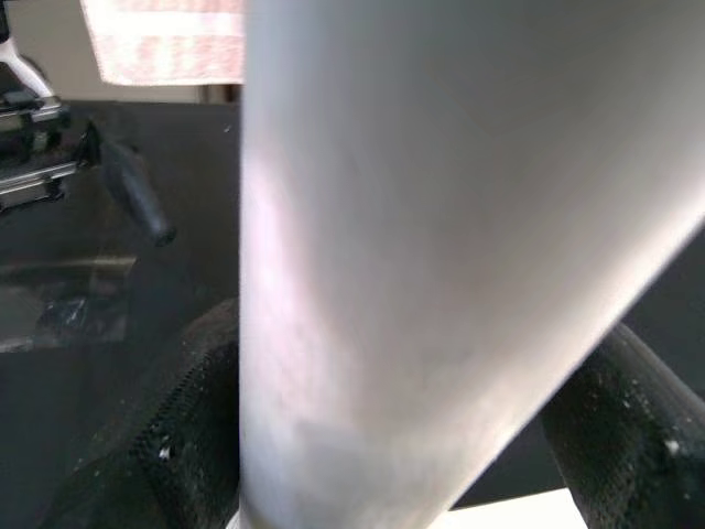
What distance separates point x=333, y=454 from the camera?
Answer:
about 5.8 cm
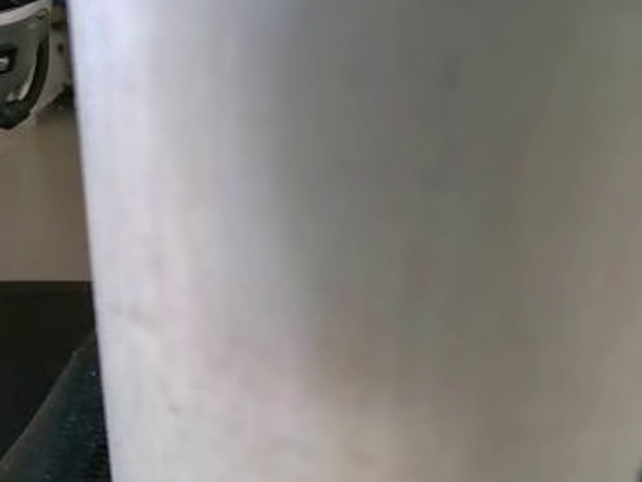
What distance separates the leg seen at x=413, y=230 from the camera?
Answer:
about 4.7 cm
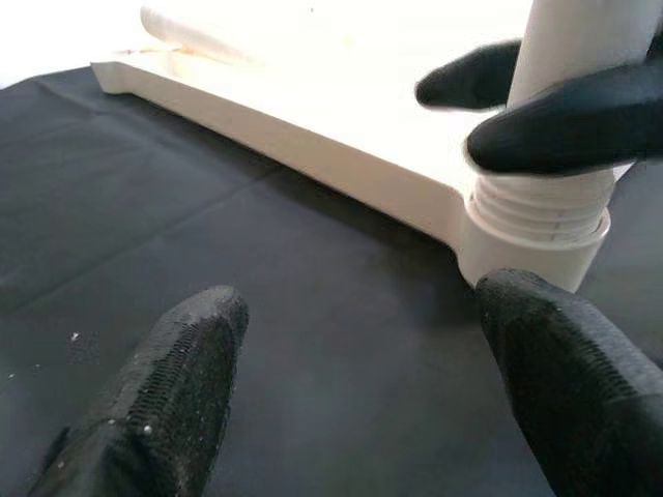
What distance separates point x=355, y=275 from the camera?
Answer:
about 19.5 cm
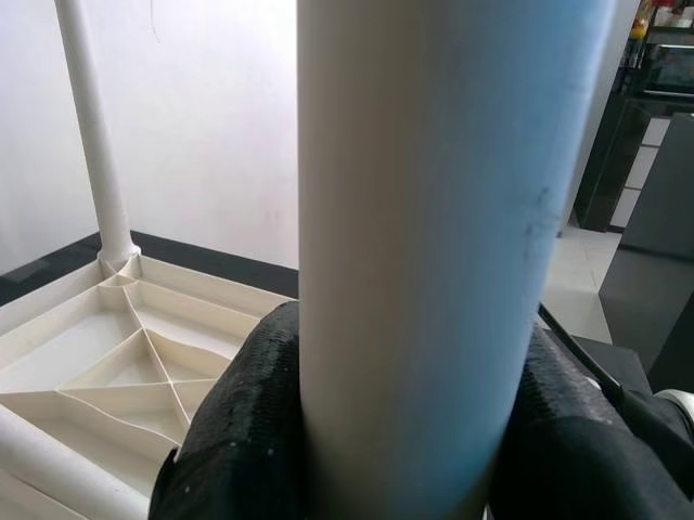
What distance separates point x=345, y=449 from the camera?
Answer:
about 5.9 cm
